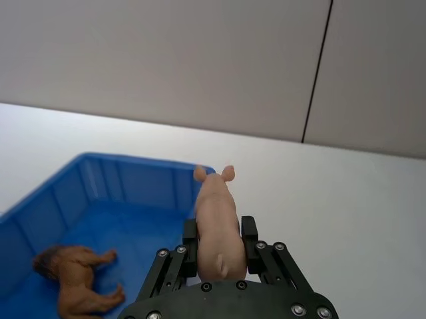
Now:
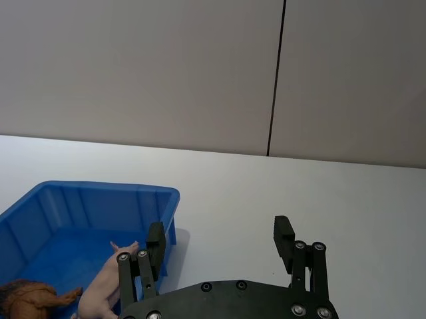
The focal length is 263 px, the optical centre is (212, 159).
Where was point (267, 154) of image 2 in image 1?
[302, 141]
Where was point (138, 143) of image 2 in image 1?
[171, 123]
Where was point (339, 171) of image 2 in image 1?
[380, 164]
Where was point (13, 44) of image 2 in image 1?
[57, 19]
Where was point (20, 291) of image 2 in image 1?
[62, 253]
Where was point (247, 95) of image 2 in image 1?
[286, 78]
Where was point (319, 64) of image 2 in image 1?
[369, 47]
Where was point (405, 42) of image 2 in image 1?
out of view
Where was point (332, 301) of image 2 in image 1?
[368, 295]
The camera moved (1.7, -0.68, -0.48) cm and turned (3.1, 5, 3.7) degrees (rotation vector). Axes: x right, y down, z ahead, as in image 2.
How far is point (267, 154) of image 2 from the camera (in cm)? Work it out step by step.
In image 1: (302, 141)
Lens distortion: small
With the camera's turn undone = (302, 141) rotated by (-3.1, -5, -3.7) degrees = (276, 151)
Shift in x = 276 - 267 = 9 px, too small to triangulate
Estimated depth ≈ 54.8 cm
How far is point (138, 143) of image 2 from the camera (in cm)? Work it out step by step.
In image 1: (171, 123)
Lens distortion: small
With the camera's turn undone = (171, 123) rotated by (-3.1, -5, -3.7) degrees = (146, 140)
Shift in x = 146 - 138 = 8 px, too small to triangulate
Estimated depth ≈ 58.7 cm
